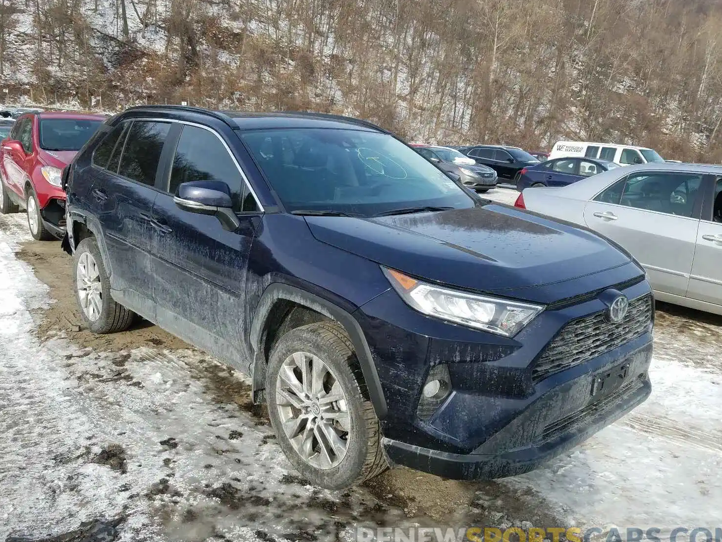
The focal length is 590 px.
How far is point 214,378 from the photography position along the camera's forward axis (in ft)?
13.4

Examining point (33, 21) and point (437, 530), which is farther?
point (33, 21)

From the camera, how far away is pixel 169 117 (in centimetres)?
407

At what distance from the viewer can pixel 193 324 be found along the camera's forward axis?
358 centimetres

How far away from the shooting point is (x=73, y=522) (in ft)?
8.40

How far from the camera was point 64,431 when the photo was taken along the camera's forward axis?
10.9 feet

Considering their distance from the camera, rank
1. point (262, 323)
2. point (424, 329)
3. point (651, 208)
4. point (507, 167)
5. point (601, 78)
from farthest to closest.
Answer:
point (601, 78)
point (507, 167)
point (651, 208)
point (262, 323)
point (424, 329)

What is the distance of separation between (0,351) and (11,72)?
1682 inches

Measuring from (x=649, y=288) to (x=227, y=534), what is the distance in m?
2.40

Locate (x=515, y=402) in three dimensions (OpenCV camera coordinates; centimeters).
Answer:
(63, 53, 238)

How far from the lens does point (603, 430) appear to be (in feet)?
11.5

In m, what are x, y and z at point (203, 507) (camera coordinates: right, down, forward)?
(-0.72, 1.08, 2.70)

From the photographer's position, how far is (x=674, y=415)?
147 inches

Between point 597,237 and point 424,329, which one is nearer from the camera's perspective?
point 424,329

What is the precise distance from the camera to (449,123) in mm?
46180

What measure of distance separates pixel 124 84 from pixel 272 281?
143 feet

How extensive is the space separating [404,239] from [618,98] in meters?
58.1

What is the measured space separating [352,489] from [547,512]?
0.93 m

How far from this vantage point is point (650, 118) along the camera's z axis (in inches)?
2081

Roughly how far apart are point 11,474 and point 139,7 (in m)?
53.7

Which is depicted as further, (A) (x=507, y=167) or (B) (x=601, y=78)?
(B) (x=601, y=78)

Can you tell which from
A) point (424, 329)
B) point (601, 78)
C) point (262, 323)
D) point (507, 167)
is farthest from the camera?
point (601, 78)

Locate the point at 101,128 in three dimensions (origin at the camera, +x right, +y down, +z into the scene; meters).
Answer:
(-2.17, -1.19, 5.00)
